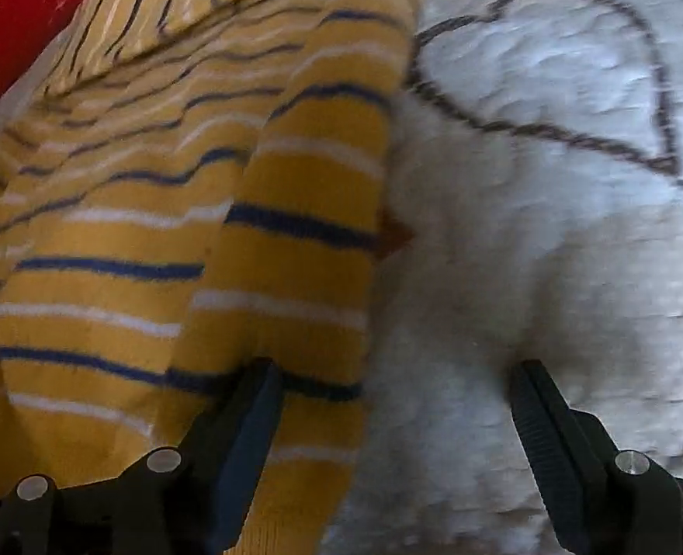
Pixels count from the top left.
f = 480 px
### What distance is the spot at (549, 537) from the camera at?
I'd say 11.7 cm.

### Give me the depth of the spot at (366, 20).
14.7 cm or so.

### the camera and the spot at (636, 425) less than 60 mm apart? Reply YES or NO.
NO.

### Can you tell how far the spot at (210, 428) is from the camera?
That's 9.0 cm.

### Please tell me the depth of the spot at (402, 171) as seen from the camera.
Roughly 13.8 cm.

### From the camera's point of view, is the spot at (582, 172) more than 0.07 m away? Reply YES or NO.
YES.

